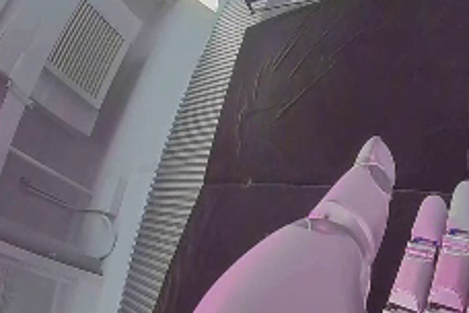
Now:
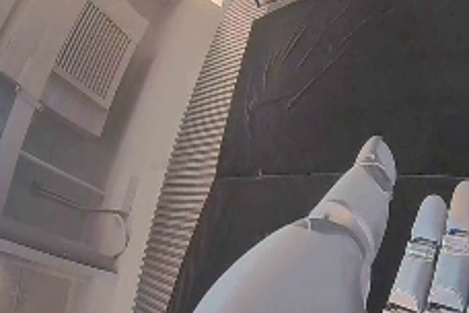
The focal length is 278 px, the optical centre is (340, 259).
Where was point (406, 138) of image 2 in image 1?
[394, 153]
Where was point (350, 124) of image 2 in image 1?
[341, 135]
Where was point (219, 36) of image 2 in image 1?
[212, 40]
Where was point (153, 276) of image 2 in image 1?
[139, 281]
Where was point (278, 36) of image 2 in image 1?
[271, 44]
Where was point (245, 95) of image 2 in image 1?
[236, 102]
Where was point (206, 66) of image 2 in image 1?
[198, 71]
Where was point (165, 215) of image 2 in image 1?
[152, 219]
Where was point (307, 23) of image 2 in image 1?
[300, 33]
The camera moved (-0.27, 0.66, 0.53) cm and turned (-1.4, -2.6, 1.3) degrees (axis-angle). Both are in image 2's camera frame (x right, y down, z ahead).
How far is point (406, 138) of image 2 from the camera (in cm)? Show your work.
In image 1: (394, 153)
Lens distortion: too large to triangulate
Estimated depth ≈ 73.6 cm
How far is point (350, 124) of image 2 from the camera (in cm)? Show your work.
In image 1: (341, 135)
Lens distortion: too large to triangulate
Estimated depth ≈ 82.2 cm
